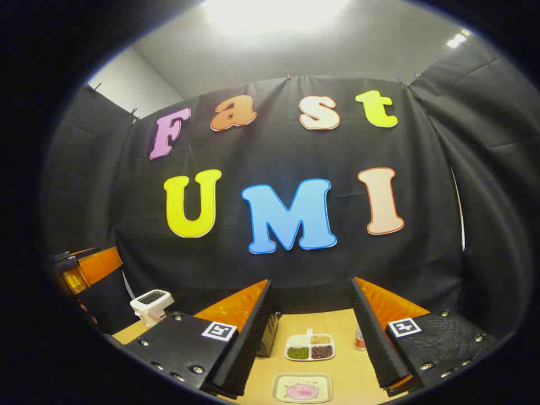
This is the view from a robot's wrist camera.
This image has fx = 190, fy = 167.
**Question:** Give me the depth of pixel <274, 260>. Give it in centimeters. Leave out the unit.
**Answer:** 65.2

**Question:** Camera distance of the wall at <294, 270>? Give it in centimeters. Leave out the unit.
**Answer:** 63.6

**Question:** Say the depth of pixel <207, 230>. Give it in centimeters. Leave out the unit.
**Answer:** 69.7

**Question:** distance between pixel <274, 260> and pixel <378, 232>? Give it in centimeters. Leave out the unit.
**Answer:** 42.3

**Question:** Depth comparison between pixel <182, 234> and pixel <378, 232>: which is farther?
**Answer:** pixel <182, 234>

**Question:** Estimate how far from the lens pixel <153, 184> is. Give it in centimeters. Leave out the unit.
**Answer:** 74.7

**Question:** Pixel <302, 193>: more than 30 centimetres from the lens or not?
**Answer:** yes

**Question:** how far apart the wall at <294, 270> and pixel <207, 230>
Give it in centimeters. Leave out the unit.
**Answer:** 38.7

